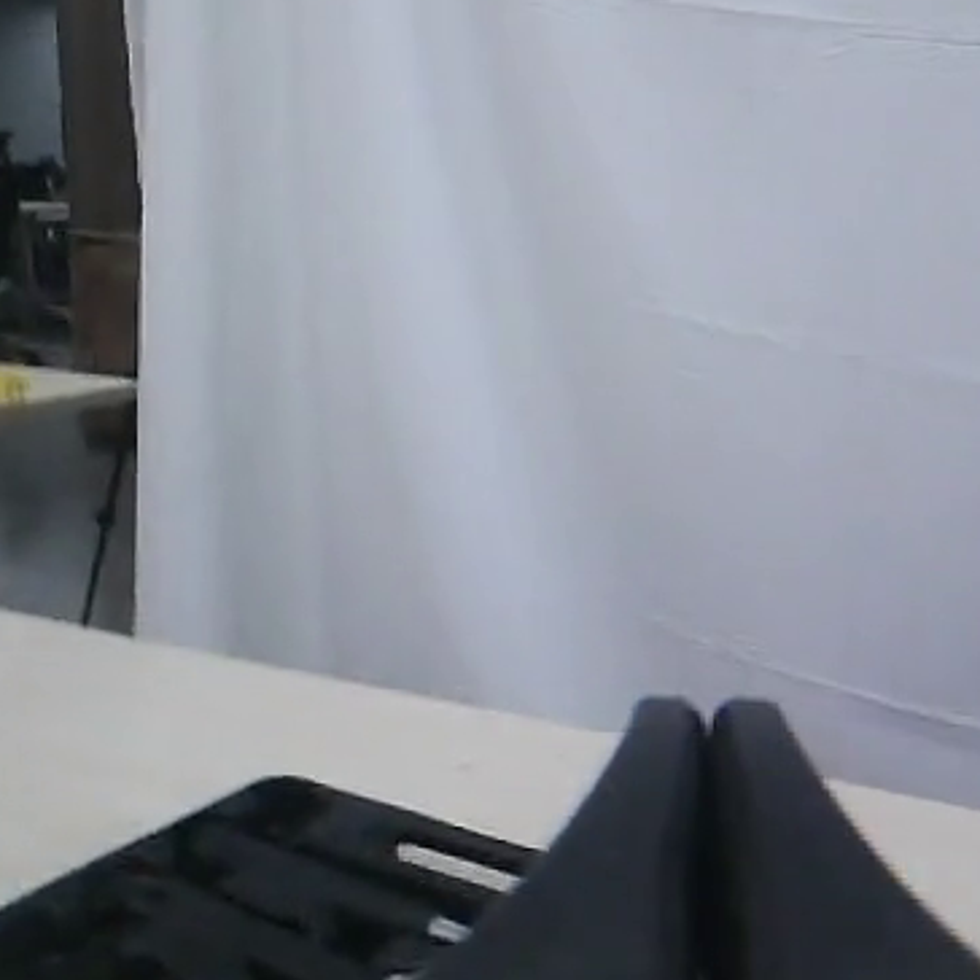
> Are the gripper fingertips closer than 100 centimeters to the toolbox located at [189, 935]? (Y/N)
Y.
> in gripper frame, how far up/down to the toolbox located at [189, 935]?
Down 26.4 centimeters.
